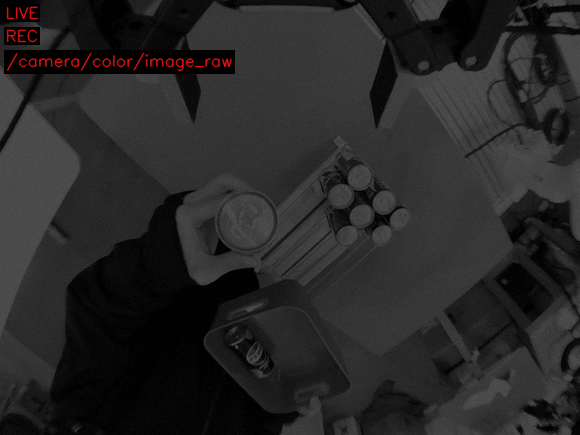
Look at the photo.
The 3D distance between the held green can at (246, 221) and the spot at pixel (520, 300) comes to 235.2cm.
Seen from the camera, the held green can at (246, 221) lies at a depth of 33.3cm.
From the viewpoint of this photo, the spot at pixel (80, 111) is 145.6cm away.
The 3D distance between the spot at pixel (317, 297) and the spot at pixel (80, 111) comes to 155.1cm.
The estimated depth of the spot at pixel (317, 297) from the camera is 90.3cm.
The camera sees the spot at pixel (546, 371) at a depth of 152.9cm.
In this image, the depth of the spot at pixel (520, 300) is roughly 185.0cm.
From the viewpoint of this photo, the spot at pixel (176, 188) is 74.5cm away.
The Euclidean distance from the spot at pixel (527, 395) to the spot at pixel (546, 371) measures 21.6cm.
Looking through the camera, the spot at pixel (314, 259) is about 84.6cm away.
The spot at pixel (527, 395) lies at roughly 151.4cm from the camera.
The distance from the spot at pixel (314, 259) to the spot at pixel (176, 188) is 39.3cm.
